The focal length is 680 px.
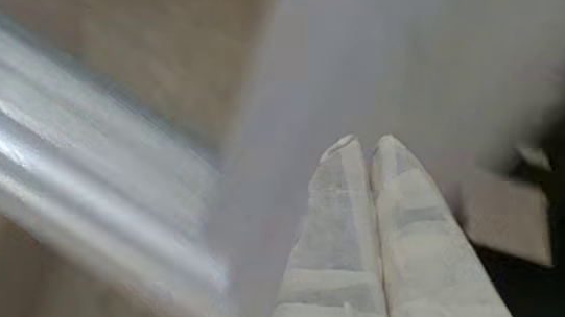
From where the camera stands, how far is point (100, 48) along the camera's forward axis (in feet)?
5.133

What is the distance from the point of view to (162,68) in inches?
63.30

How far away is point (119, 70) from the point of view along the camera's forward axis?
1.548 metres

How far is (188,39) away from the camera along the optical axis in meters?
1.690

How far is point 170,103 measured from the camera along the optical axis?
5.109ft

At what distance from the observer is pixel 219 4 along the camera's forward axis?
1.799 meters
